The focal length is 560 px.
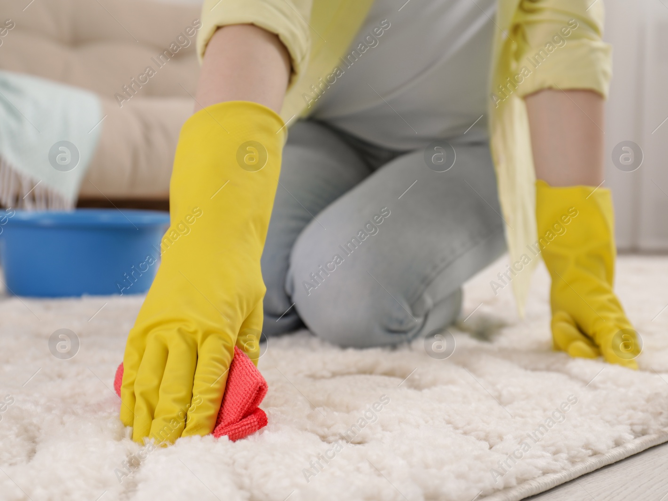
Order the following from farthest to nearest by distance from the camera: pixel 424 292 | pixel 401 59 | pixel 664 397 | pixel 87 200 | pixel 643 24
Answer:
pixel 643 24
pixel 87 200
pixel 401 59
pixel 424 292
pixel 664 397

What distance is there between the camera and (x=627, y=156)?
2150 millimetres

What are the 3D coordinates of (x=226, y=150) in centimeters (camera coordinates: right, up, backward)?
(-9, 8, -47)

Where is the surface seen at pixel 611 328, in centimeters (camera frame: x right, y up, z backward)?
(31, -9, -63)

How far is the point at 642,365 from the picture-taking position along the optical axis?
615 millimetres

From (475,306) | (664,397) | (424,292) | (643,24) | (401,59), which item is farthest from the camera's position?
(643,24)

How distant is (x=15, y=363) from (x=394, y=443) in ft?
1.38

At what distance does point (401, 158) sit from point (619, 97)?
1.69m

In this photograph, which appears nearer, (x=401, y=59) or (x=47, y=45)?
(x=401, y=59)

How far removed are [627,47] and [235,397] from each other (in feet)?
7.49

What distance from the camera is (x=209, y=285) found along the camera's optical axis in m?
0.43

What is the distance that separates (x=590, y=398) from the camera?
0.50 m

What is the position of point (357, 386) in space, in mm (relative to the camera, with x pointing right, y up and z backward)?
(23, -130, -543)

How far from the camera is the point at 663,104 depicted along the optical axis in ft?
6.85

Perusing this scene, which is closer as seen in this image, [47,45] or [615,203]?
[47,45]

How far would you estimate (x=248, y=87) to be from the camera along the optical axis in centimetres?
50

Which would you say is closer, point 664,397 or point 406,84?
point 664,397

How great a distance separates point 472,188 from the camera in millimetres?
857

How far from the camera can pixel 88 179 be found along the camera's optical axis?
143cm

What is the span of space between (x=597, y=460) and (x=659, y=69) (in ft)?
7.00

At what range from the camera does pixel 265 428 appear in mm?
425

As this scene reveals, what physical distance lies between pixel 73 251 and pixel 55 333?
36cm

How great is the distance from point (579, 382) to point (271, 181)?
36 centimetres
